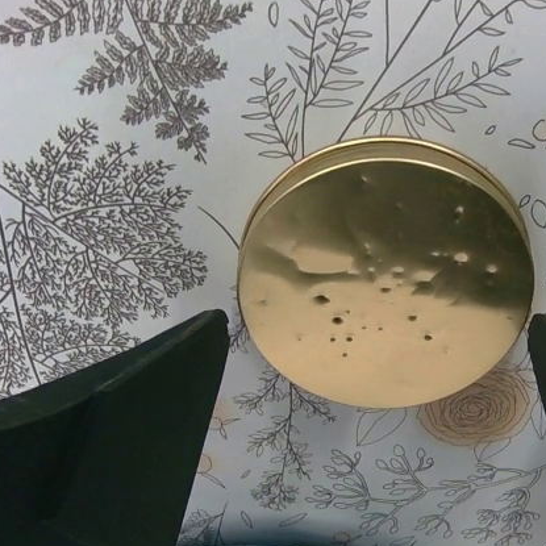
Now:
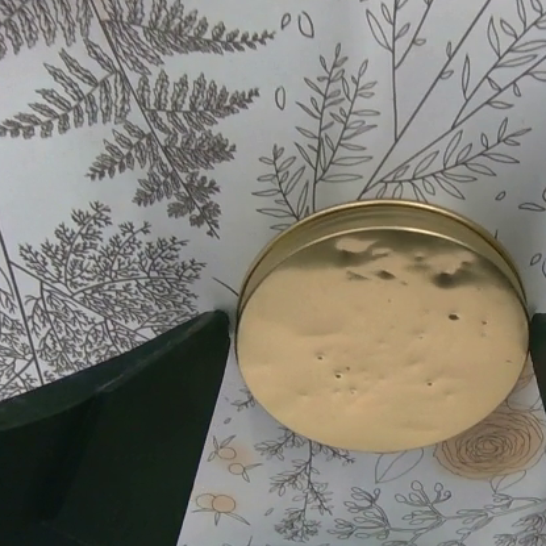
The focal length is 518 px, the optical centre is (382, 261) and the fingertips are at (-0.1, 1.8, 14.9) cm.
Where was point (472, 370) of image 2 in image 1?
[472, 325]
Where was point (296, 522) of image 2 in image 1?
[273, 488]
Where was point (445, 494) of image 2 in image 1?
[427, 461]
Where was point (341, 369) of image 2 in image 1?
[340, 312]
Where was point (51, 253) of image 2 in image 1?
[36, 172]
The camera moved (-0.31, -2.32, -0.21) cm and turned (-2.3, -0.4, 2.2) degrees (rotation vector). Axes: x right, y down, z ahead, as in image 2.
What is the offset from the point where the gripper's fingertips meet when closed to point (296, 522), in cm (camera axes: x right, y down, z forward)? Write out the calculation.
In image 1: (273, 488)
Lens distortion: small
Corrected for the turn = (273, 488) rotated by (2.3, 0.4, -2.2) degrees = (287, 467)
Shift in y = 467 − 522 = -55 px
Pixels from centre = 467 − 261 = 206 px
Depth = (focal length × move down − pixels from centre × move ahead) ÷ shift = (518 × (-2.32) − 206 × (-0.21)) ÷ (-55) = (-1201.76 − (-43.26)) ÷ (-55) = -1158.5 ÷ (-55) = 21.1 cm
Right of the camera ≈ -3.6 cm
Down from the camera ≈ 10.8 cm
From the fingertips = (right, down, depth) − fingertips = (-3.6, 10.8, 21.1) − (-0.1, 1.8, 14.9) = (-3.5, 9.0, 6.2) cm
Would the fingertips close on that exact spot? no
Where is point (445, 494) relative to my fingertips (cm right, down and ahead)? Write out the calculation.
In image 1: (427, 461)
Lens distortion: small
Corrected for the turn = (427, 461) rotated by (2.3, 0.4, -2.2) degrees = (437, 436)
Shift in y = 436 − 494 = -58 px
Pixels from centre = 436 − 261 = 175 px
Depth = (focal length × move down − pixels from centre × move ahead) ÷ shift = (518 × (-2.32) − 175 × (-0.21)) ÷ (-58) = (-1201.76 − (-36.75)) ÷ (-58) = -1165.01 ÷ (-58) = 20.1 cm
Right of the camera = (x − centre x) × depth ÷ focal length = (445 − 382) × 20.1 ÷ 518 = 2.4 cm
Down from the camera = (y − centre y) × depth ÷ focal length = (494 − 261) × 20.1 ÷ 518 = 9.0 cm
From the fingertips = (right, down, depth) − fingertips = (2.4, 9.0, 20.1) − (-0.1, 1.8, 14.9) = (2.5, 7.2, 5.2) cm
Would the fingertips close on that exact spot? no
